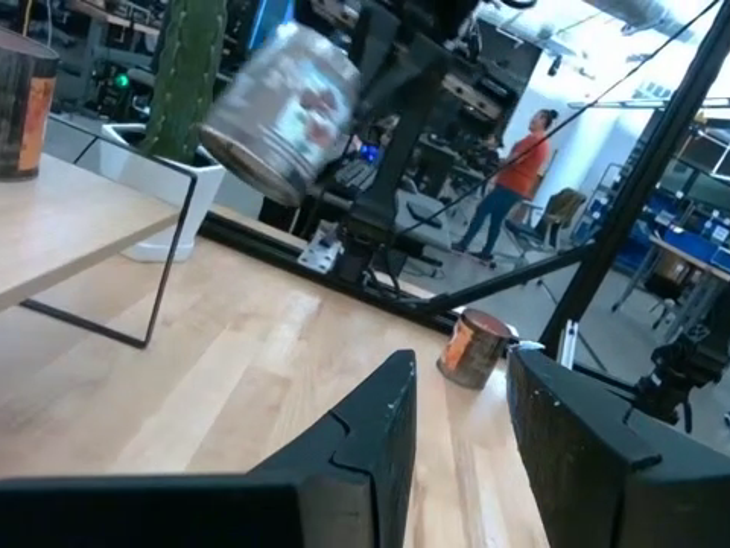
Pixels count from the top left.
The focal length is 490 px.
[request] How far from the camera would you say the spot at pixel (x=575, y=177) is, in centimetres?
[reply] 508
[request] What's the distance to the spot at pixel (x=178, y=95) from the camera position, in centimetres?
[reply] 61
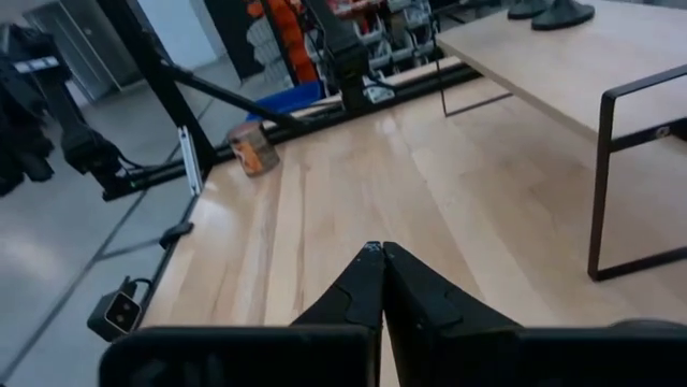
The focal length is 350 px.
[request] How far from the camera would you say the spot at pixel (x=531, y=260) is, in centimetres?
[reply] 35
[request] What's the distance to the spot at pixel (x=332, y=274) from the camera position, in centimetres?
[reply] 42
